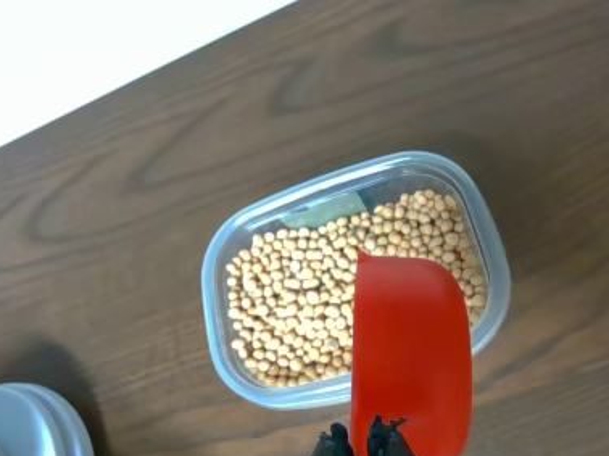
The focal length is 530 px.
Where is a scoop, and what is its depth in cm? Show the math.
Pixel: (410, 352)
Endpoints: (353, 362), (471, 366)
Size in pixels = sqrt((471 - 353)^2 + (366 - 362)^2) = 118 px
Actual size ≈ 2.7 cm
Depth = focal length * actual size / size in pixels = 530 * 2.7 / 118 = 12.1 cm
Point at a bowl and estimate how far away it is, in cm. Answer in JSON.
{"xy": [368, 184], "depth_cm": 29.4}
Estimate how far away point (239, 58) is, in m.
0.432
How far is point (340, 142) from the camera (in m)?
0.380
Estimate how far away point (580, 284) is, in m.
0.304
